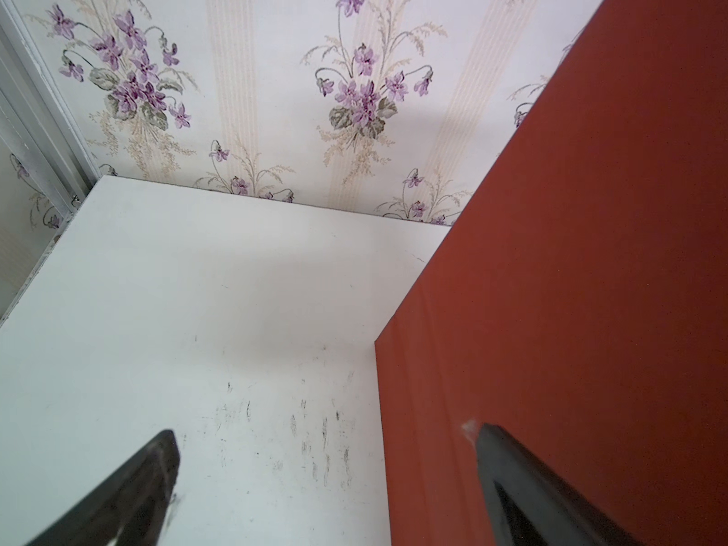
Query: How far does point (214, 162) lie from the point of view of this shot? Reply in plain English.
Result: Point (214, 162) is at a depth of 34.5 centimeters.
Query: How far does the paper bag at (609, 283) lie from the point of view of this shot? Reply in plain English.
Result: The paper bag at (609, 283) is at a depth of 9.3 centimeters.
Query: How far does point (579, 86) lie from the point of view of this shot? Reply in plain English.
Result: Point (579, 86) is at a depth of 10.8 centimeters.
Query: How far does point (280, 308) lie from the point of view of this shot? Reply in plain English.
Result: Point (280, 308) is at a depth of 29.5 centimeters.
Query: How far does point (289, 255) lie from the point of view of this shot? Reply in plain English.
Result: Point (289, 255) is at a depth of 33.2 centimeters.
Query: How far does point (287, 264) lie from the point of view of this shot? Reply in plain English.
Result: Point (287, 264) is at a depth of 32.5 centimeters.
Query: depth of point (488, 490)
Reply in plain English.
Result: The camera depth at point (488, 490) is 9.6 centimeters.
